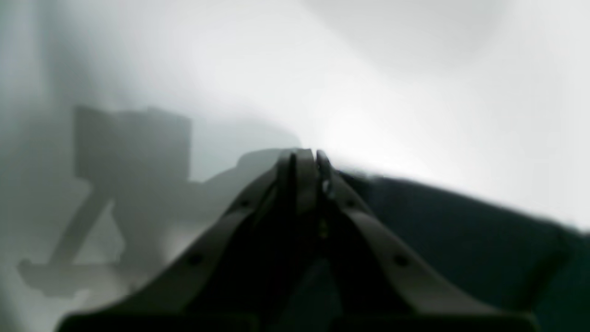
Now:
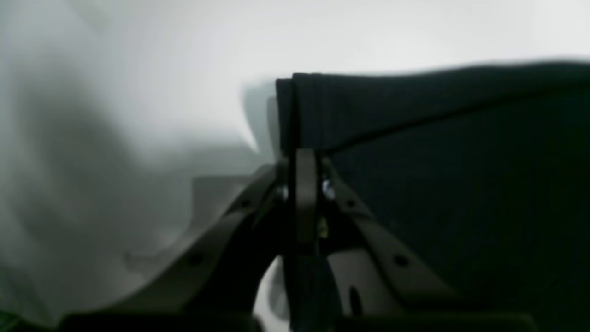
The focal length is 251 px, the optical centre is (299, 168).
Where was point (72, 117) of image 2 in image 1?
out of view
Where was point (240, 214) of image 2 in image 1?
on the gripper
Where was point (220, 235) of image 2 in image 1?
on the gripper
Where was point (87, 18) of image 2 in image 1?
out of view
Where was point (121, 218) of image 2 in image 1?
out of view
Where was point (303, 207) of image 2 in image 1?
moved
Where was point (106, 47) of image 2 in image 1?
out of view
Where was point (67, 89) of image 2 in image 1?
out of view
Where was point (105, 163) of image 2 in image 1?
out of view
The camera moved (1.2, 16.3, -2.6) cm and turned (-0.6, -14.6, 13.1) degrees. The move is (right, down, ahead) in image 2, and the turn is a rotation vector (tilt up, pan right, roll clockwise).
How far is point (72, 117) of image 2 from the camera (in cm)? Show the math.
Match in image 1: out of view, so can't triangulate
Depth ~ 18.4 cm
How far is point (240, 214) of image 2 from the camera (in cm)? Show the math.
Match in image 1: it moves with the camera, so can't triangulate
Depth ~ 8.0 cm
